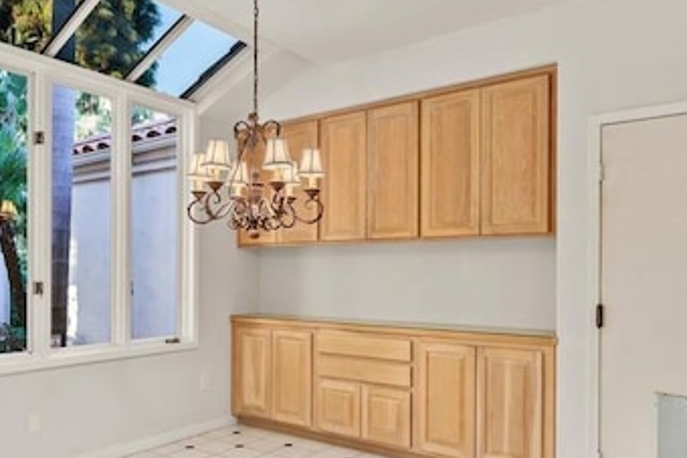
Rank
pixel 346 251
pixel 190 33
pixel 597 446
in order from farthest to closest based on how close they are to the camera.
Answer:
pixel 346 251 → pixel 190 33 → pixel 597 446

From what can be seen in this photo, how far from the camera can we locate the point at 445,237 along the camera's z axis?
431 cm

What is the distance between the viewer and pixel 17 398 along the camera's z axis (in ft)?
11.4

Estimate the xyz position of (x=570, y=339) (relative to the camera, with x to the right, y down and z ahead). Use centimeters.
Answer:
(129, 66, 372)

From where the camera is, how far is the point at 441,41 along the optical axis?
4.35m

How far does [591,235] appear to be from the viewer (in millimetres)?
3695

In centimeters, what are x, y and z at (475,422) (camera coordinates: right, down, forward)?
(81, 123, 394)

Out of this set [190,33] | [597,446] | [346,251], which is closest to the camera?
[597,446]

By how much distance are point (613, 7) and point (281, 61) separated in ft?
7.23

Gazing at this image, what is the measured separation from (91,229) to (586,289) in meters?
3.19

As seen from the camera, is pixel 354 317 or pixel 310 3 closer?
pixel 310 3

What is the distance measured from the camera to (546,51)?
3.94 m

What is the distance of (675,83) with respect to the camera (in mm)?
3537

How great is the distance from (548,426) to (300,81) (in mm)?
3092

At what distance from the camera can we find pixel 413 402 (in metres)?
4.19

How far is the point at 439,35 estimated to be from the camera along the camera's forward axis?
171 inches

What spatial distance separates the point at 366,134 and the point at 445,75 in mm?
702

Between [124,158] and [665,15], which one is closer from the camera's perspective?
[665,15]

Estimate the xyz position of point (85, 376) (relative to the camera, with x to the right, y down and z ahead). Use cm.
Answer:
(-174, 99, 389)

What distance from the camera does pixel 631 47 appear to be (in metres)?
3.68

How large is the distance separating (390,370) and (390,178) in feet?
4.48

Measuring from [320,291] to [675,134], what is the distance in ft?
8.97
